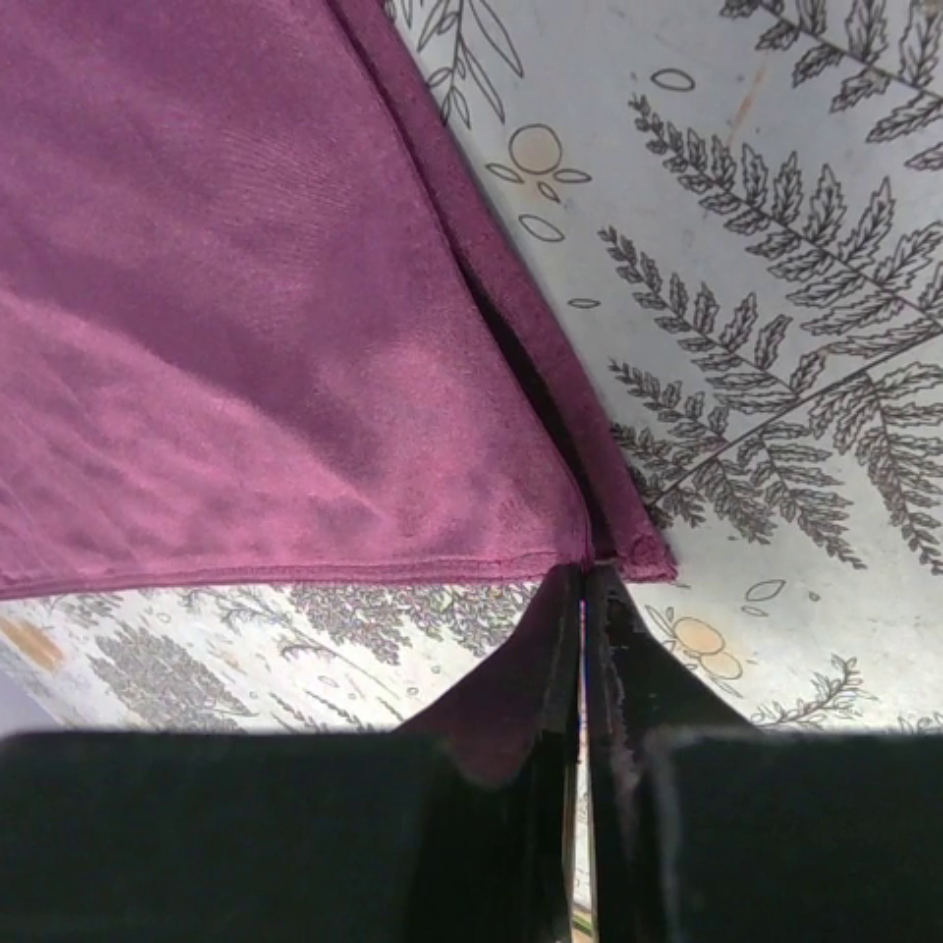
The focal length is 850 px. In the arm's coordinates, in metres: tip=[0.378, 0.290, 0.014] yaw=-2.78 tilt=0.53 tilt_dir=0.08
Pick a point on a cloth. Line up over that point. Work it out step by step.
Cloth: at (162, 354)
Going straight down, the gripper lands at: (610, 551)
Gap right in the image ~ -0.105 m
Gap up in the image ~ 0.014 m
Image right, in the arm's axes = (cos(yaw), sin(yaw)) = (cos(-2.78), sin(-2.78)) = (-0.935, -0.354)
Image up, in the arm's axes = (-sin(yaw), cos(yaw)) = (0.354, -0.935)
Move = gap right * image right + gap up * image up = -0.105 * (-0.935, -0.354) + 0.014 * (0.354, -0.935) = (0.103, 0.024) m
Goal = tip + move = (0.378, 0.290) + (0.103, 0.024) = (0.481, 0.314) m
Distance to move = sqrt(0.103**2 + 0.024**2) = 0.106 m
Lined up before the move (within 0.02 m)? 0.106 >= 0.02, so no
